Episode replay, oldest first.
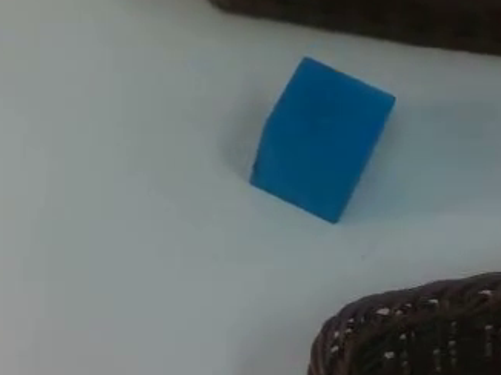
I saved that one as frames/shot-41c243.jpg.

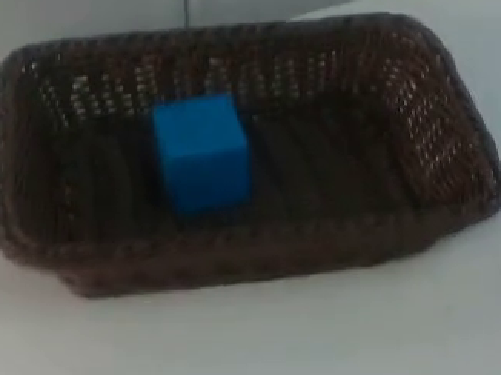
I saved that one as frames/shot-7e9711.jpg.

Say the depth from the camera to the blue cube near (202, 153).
About 0.553m.
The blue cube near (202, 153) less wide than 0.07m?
Yep.
